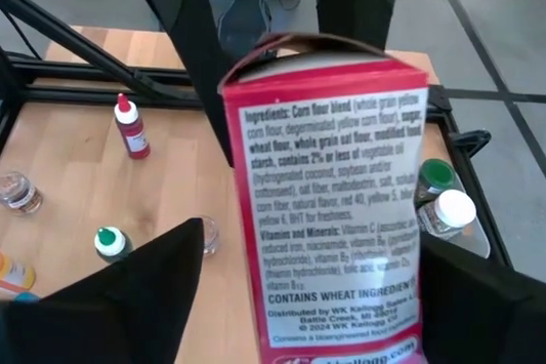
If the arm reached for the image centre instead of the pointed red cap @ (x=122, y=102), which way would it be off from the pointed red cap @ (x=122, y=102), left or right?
right

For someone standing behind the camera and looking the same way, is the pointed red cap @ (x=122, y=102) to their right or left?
left

